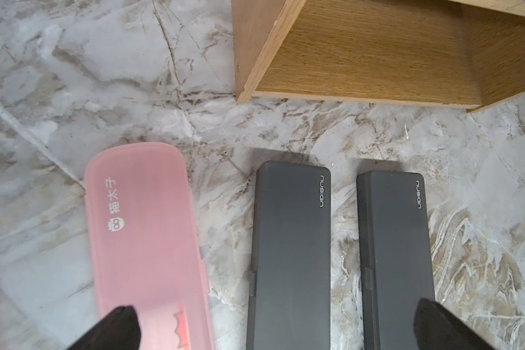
Say whether the black case near (394, 240) is left of the gripper. True or false?
=> false
lateral offset of the pink case near (149, 267) from the gripper fingers (meters)?
=> Just about 0.096 m to the left.
How far ahead along the tool axis is the black case near (394, 240) from the TCP (meters)?
=> 0.152 m.
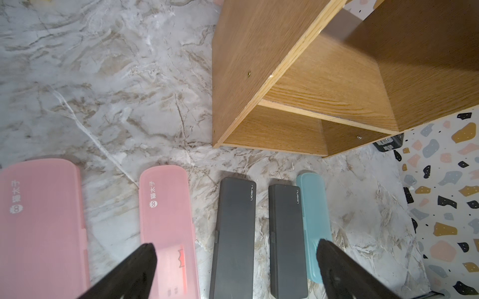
Say whether the pink case near (167, 227) is left of the gripper. True or false?
=> true
lateral offset of the black case near (233, 252) from the gripper fingers (meters)?
=> Just about 0.005 m to the left.
How far ahead along the tool axis is the black case near (233, 252) from the TCP (meters)?
=> 0.119 m.
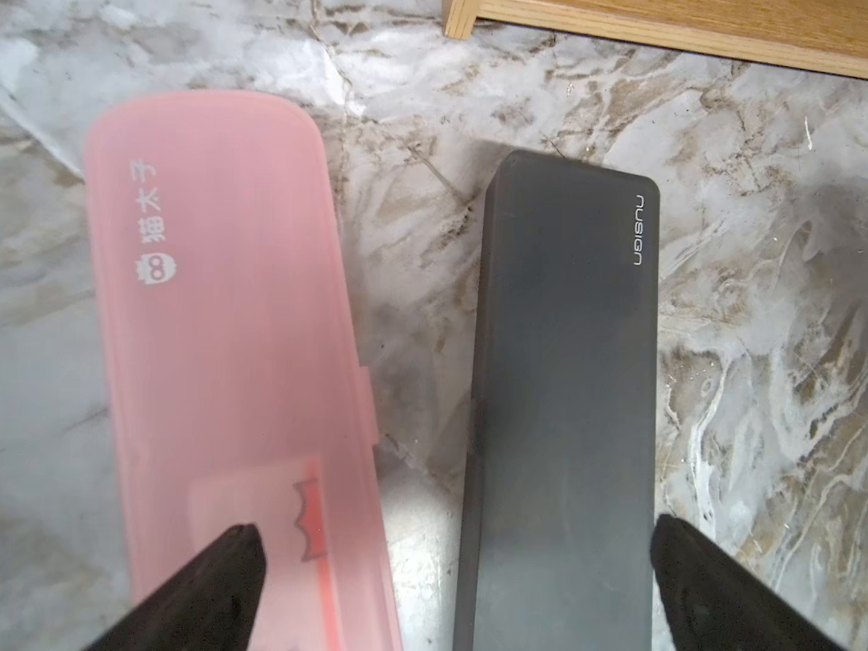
Say whether the black case near (555, 585) is left of the gripper. True or false?
=> false
lateral offset of the pink case near (238, 379) from the gripper fingers (meters)?
=> Just about 0.070 m to the left.
How far ahead along the tool axis is the black case near (555, 585) from the TCP (meters)?
=> 0.022 m.
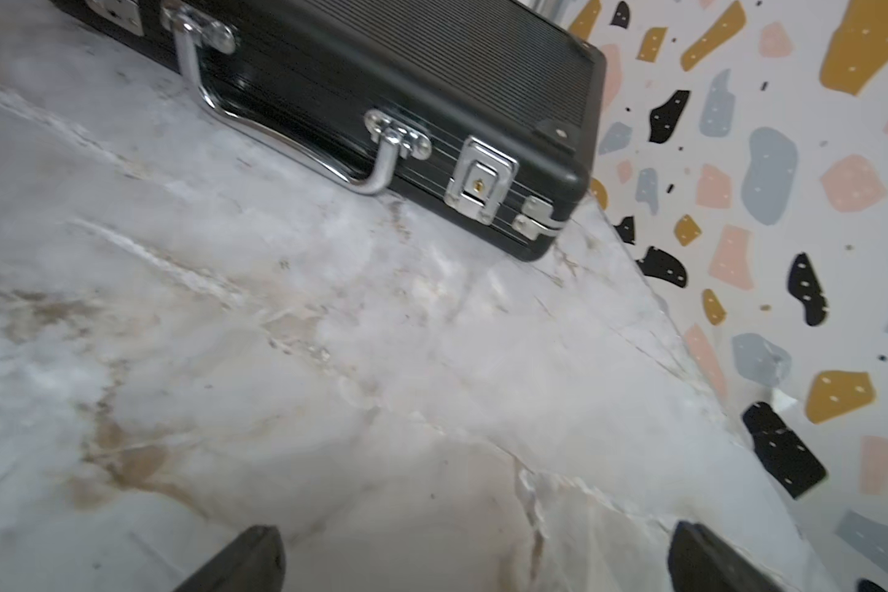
Say whether the black briefcase is left of the gripper. True or false?
=> true
How far ahead along the tool axis is the black briefcase from the TCP (meters)?
=> 0.157 m.
